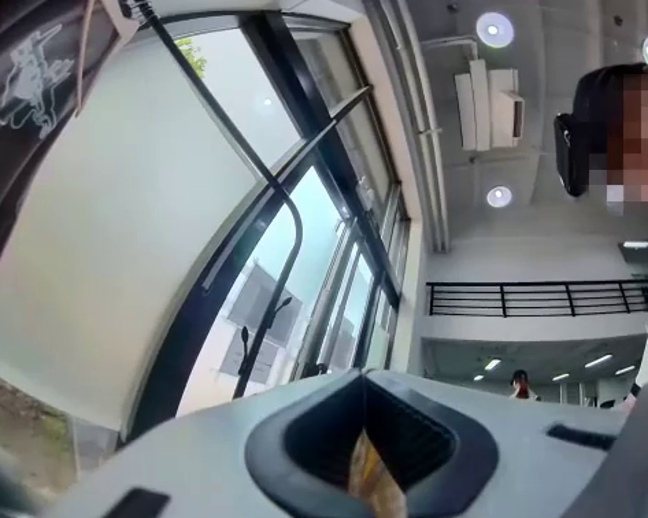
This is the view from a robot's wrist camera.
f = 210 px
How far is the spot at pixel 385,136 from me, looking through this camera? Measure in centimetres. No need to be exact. 297 centimetres.
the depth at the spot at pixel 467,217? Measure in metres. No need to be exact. 4.73 metres.
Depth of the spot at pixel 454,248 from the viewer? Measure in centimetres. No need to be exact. 447 centimetres.
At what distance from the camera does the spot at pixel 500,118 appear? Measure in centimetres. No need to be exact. 233 centimetres.
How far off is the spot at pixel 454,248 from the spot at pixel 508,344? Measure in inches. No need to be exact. 102 inches.
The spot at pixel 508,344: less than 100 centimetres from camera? No.
